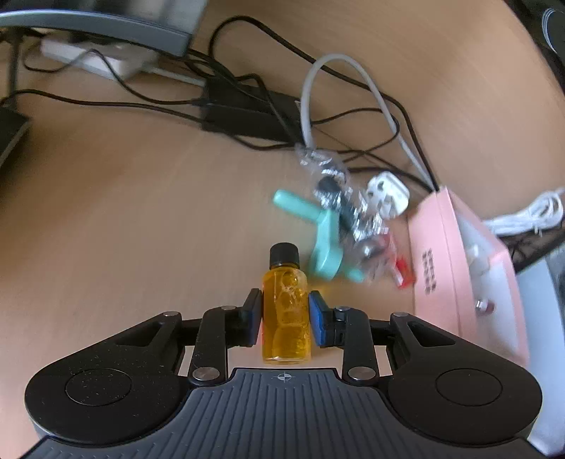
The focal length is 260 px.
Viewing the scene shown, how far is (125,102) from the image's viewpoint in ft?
0.64

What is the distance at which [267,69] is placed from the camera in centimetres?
25.8

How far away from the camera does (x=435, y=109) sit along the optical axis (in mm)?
253

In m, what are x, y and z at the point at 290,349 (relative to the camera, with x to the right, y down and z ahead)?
(0.003, 0.057, 0.119)

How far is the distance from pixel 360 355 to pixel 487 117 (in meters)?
0.34

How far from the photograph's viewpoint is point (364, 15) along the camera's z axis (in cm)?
19.1

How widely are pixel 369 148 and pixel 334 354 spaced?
25.3cm

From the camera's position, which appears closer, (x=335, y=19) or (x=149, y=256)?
(x=149, y=256)

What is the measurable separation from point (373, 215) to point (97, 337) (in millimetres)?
221

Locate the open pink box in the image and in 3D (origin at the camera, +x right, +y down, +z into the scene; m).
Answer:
(458, 268), at (0.163, 0.033, 0.205)

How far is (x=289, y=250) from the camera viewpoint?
15.1cm

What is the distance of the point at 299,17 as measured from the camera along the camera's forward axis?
206 millimetres

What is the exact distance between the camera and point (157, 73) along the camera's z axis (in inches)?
9.41

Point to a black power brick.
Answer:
(247,109)

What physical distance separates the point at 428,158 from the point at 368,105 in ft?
0.38

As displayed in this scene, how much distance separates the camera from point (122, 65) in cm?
19.9

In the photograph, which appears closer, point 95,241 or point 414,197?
point 95,241

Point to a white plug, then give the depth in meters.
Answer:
[386,196], 0.267 meters

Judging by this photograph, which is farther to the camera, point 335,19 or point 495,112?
point 495,112

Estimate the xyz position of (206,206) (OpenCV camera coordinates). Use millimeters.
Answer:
(-58, -20, 189)

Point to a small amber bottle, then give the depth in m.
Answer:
(285, 314), 0.124 m
